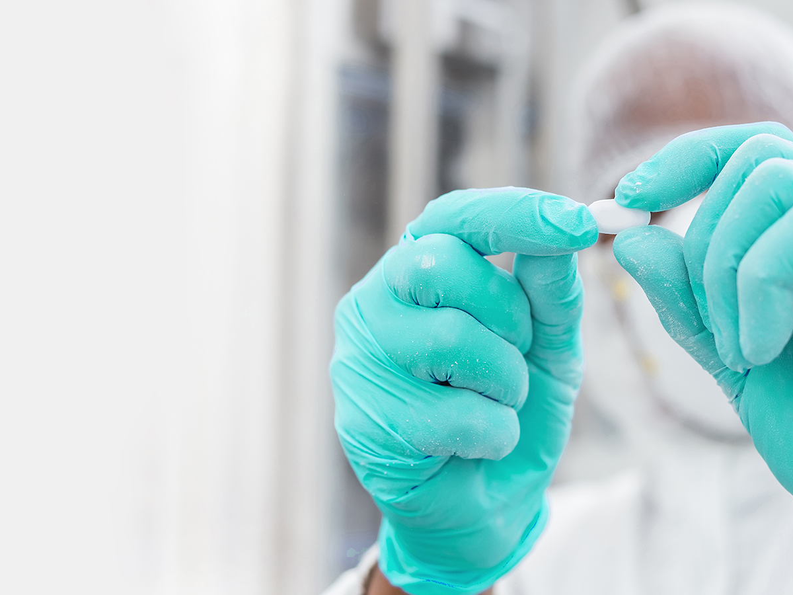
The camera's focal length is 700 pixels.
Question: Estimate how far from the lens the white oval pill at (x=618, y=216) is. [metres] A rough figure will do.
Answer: 0.20

